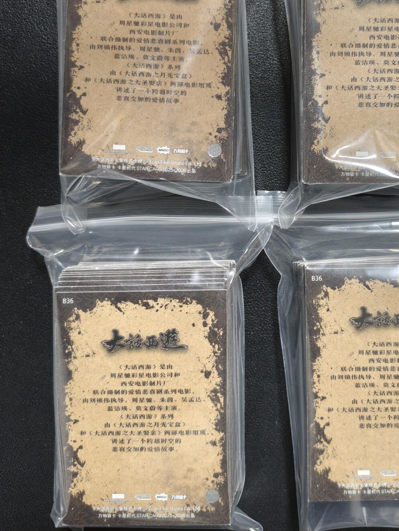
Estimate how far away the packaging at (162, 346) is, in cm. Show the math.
Edges: (148, 212), (148, 527)
True span ~ 12.2 cm
Span in the image = 527 - 212 = 315 px
Focal length ~ 540 px
Depth = focal length * true span / span in the image = 540 * 12.2 / 315 = 20.9 cm
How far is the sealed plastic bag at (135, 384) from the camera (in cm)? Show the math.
Edges: (148, 199), (148, 526)
True span ~ 12.6 cm
Span in the image = 526 - 199 = 327 px
Depth = focal length * true span / span in the image = 540 * 12.6 / 327 = 20.8 cm
